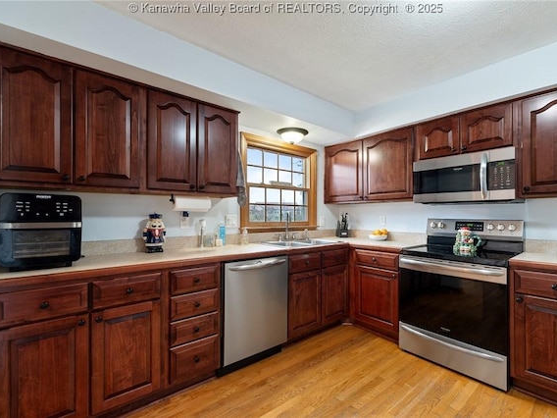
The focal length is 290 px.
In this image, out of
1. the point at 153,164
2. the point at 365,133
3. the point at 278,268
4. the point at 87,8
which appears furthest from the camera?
the point at 365,133

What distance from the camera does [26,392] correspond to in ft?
4.79

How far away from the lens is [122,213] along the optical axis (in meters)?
2.24

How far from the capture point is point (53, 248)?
1610 millimetres

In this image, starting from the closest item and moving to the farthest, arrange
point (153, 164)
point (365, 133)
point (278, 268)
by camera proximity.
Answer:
point (153, 164) → point (278, 268) → point (365, 133)

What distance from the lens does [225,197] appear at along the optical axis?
2.64m

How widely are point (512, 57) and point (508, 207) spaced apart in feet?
3.96

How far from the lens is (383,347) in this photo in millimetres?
2596

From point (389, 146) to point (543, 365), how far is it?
83.6 inches

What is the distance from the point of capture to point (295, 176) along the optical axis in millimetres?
3613

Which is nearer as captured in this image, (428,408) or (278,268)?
(428,408)

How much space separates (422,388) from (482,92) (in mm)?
2316

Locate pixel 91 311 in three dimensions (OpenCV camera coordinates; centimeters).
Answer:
(-103, 57, 161)

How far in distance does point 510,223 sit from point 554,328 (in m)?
0.92

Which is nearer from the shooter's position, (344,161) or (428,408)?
(428,408)

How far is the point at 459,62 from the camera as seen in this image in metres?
2.22

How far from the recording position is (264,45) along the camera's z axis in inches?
80.2

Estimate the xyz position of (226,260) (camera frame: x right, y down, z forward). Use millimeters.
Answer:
(-390, 384, 2153)

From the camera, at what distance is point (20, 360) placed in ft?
4.73

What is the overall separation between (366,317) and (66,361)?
8.03 ft

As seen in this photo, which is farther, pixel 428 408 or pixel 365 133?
pixel 365 133

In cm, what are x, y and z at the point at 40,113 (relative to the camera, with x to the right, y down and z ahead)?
(-135, -54, 167)

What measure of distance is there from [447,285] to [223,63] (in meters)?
2.45
